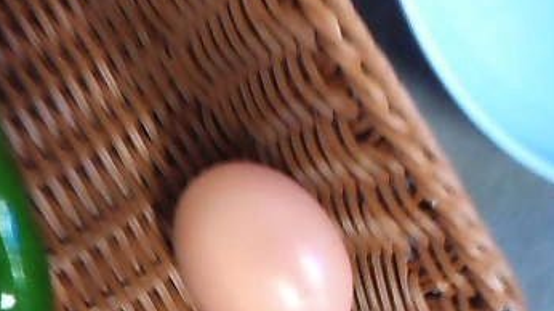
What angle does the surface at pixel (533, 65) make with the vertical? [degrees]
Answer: 89
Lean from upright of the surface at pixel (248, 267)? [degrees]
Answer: 64
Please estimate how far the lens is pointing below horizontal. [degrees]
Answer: 72
